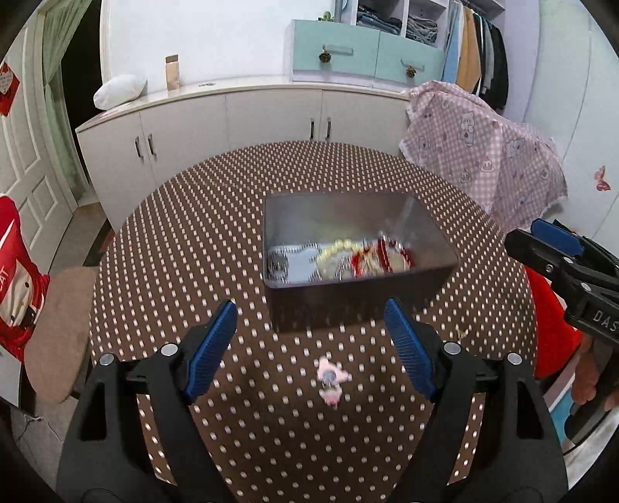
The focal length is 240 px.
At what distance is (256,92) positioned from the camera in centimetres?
75.8

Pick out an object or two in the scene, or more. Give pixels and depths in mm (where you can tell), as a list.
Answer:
- pearl bracelet (337,249)
- small pink trinket (329,381): 149 mm
- dark open box (348,306): 156 mm

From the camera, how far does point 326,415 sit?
0.430 feet

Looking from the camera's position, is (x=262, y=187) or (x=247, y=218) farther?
(x=262, y=187)

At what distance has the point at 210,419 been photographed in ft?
0.39

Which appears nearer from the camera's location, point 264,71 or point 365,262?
point 365,262

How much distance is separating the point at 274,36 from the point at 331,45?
41.6 centimetres

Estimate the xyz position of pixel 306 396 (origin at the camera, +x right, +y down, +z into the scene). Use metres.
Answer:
(-0.003, 0.109, 0.141)

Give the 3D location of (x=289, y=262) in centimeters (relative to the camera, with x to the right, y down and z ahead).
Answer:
(-2.1, 2.2, 22.7)

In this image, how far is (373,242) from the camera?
246mm

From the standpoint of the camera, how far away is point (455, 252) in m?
0.16

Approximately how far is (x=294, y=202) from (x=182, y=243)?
0.14 meters

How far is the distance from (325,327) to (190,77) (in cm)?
140.0

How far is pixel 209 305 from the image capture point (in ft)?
0.61

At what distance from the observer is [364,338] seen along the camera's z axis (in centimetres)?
17.6

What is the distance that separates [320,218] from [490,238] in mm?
259

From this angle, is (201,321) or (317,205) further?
(317,205)

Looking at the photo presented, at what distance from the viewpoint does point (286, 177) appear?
348 mm
